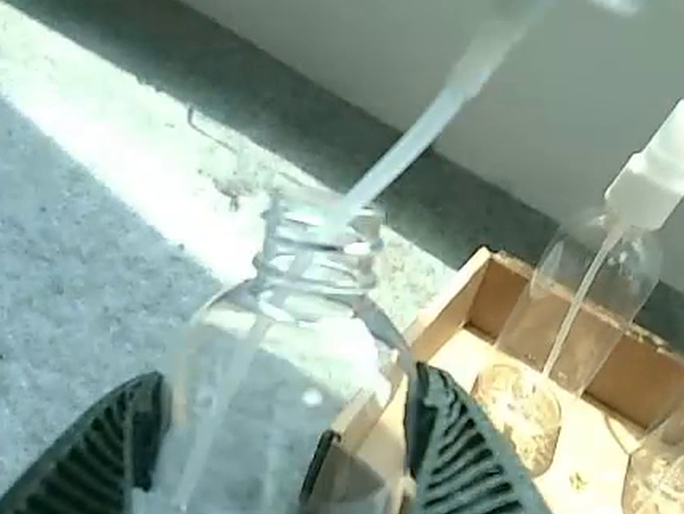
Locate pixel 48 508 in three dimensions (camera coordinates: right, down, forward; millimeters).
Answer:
(-36, 31, 87)

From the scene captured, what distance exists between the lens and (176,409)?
0.394 feet

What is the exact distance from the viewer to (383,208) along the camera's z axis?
0.433 meters

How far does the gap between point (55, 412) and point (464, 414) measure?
0.188m

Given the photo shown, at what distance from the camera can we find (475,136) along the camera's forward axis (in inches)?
19.51

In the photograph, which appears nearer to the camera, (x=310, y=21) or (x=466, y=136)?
(x=466, y=136)

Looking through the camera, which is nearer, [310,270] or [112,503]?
[112,503]

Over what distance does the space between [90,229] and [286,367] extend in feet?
0.816

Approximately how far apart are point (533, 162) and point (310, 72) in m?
0.188

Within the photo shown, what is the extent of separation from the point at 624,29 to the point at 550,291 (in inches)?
8.18

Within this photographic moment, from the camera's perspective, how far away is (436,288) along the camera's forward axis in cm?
38.1

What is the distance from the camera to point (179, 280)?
328 millimetres

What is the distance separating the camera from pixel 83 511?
0.291 ft

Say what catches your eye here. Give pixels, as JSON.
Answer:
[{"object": "clear bottle", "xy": [279, 347]}]

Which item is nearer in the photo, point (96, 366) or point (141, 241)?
point (96, 366)

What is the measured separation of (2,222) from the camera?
0.325 meters

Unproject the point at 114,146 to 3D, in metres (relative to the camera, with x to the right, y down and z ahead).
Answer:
(-0.130, -0.063, 0.404)

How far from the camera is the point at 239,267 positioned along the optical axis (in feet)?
1.140
